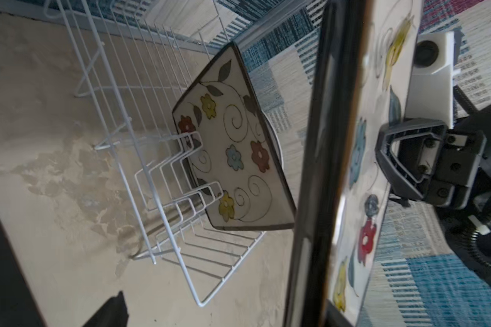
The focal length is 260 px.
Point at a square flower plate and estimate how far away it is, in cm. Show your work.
Pixel: (236, 158)
Opposite edges: (198, 76), (261, 230)
Span in pixels = √((261 − 198)² + (230 − 76)²) = 166 px
True span ≈ 21.3 cm
Distance = focal length × true span / span in pixels = 260 × 21.3 / 166 = 33.4 cm
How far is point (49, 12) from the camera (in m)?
0.369
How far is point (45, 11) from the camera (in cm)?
35.7
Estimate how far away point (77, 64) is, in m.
0.378
